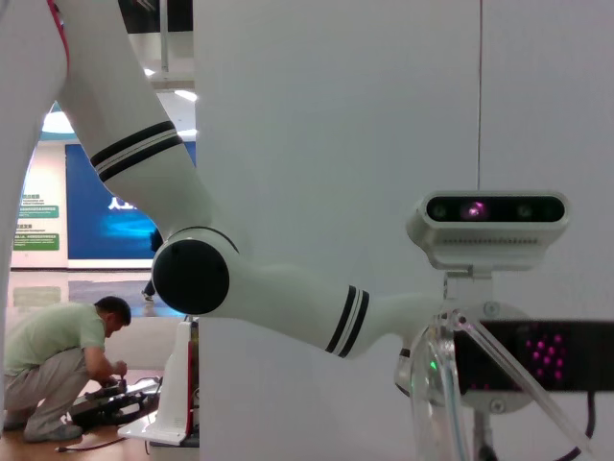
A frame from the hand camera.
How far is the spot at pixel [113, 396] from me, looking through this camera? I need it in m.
2.80
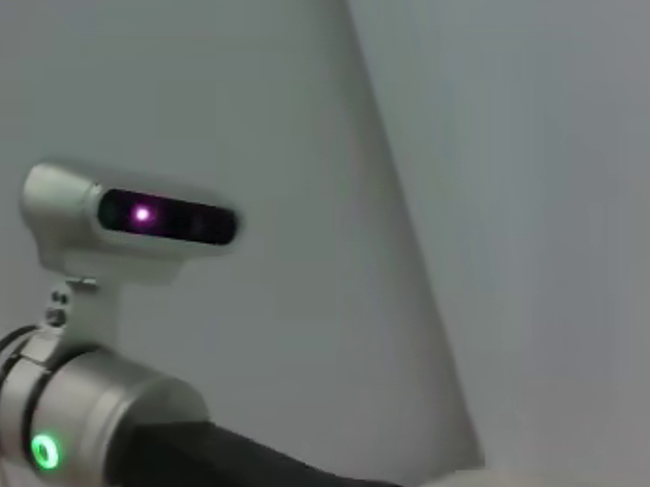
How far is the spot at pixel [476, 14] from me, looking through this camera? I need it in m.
0.77
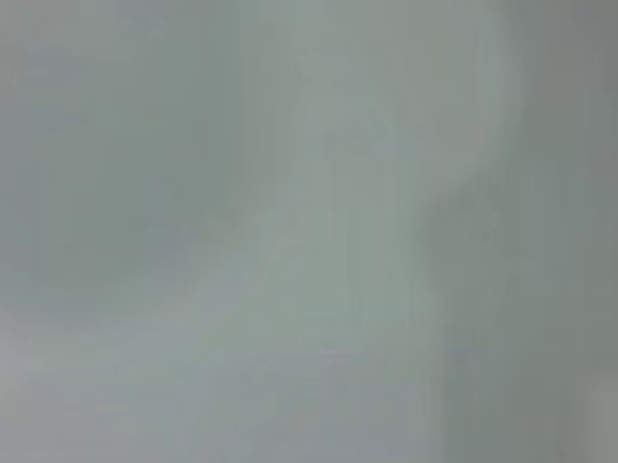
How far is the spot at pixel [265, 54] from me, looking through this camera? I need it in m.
0.24
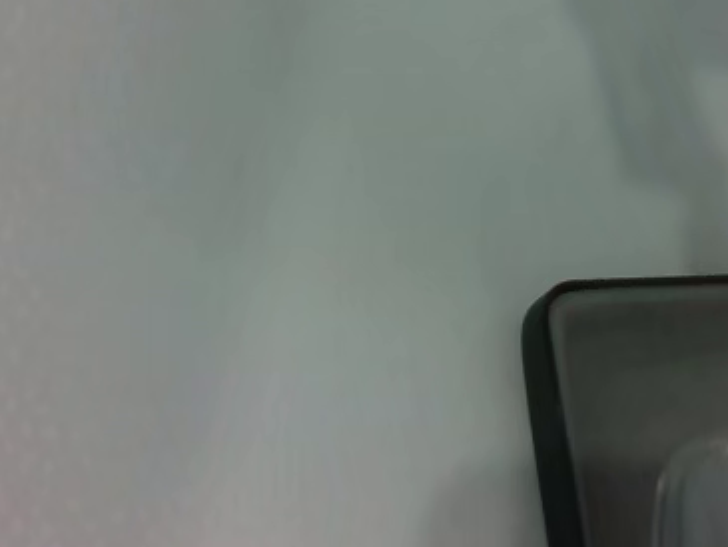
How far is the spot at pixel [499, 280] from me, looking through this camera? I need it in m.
0.26
